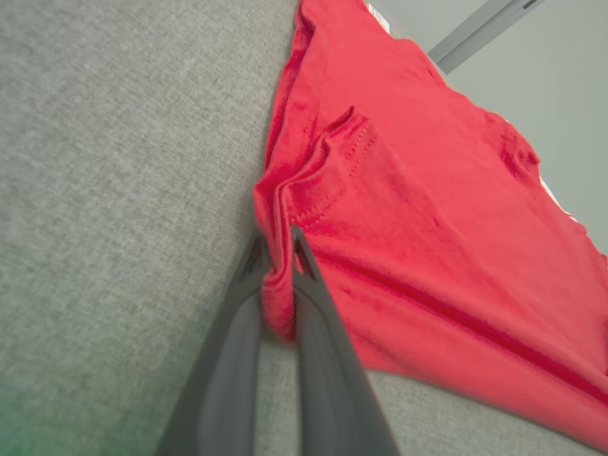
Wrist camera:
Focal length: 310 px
real distance the spot at pixel (440, 329) to the spot at pixel (422, 106)	14 cm
lens-to-spot at pixel (113, 144) distance	8 cm
dist the spot at pixel (86, 439) to the spot at pixel (530, 387)	18 cm
farther one between the spot at pixel (530, 387) and the spot at pixel (198, 99)	The spot at pixel (530, 387)
